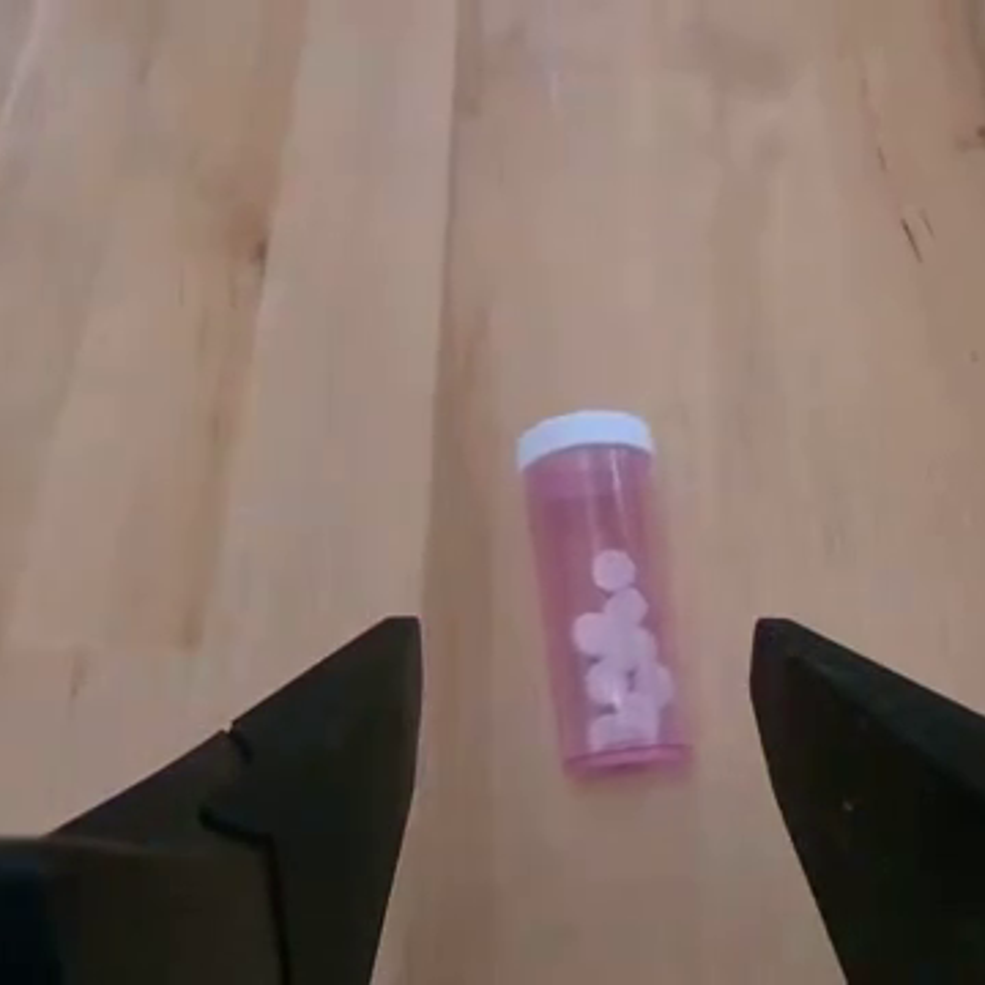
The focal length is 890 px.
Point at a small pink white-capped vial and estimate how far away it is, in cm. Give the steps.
Location: (589, 447)
Edges: (580, 411), (626, 767)
Apparent span = √((626 − 580)² + (767 − 411)²) = 359 px
Actual span ≈ 6.3 cm
Distance = focal length × actual span / apparent span = 890 × 6.3 / 359 = 15.6 cm
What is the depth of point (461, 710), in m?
0.168
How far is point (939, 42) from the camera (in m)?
0.222
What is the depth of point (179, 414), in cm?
20.6
